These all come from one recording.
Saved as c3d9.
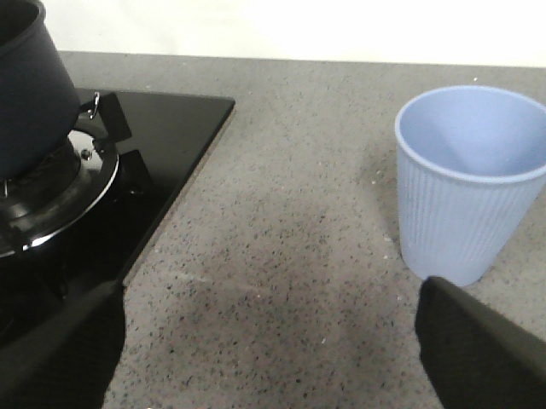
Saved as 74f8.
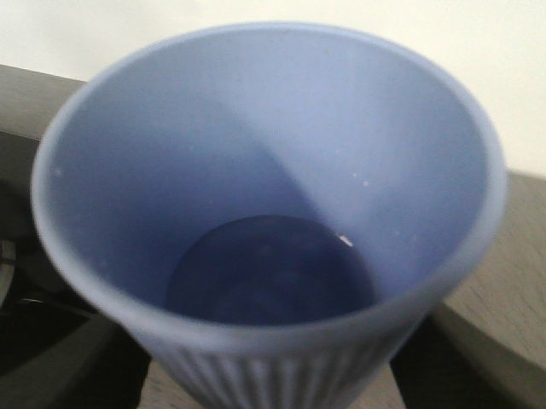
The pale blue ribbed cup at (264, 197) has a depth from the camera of 14.2cm.
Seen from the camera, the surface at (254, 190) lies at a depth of 13.9cm.
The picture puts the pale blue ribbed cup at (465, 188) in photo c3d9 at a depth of 19.9cm.
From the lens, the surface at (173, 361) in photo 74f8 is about 6.8cm away.
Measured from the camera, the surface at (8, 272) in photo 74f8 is 27.1cm away.
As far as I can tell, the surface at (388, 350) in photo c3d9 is 25.0cm from the camera.
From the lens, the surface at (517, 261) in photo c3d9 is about 28.4cm away.
